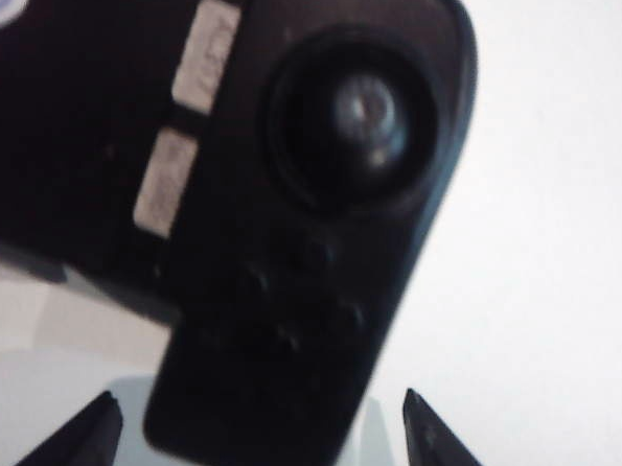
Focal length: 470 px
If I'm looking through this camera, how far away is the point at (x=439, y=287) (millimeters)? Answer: 126
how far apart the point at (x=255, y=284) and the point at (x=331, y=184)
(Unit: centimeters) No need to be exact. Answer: 2
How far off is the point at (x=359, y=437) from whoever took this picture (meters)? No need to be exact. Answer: 0.14
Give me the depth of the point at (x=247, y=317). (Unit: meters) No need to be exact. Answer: 0.08
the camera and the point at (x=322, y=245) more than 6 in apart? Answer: No
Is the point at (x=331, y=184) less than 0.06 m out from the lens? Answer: No
